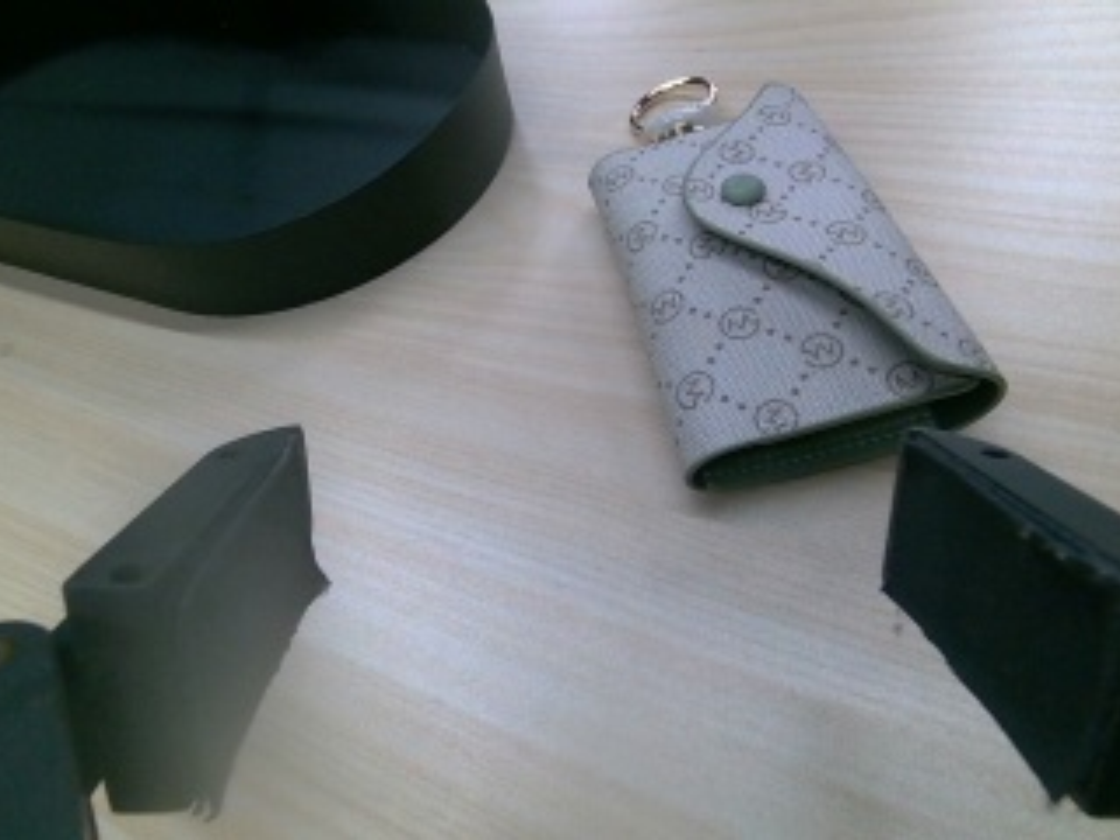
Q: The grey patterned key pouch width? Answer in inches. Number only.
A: 2.3
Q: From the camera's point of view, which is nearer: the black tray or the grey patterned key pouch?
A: grey patterned key pouch
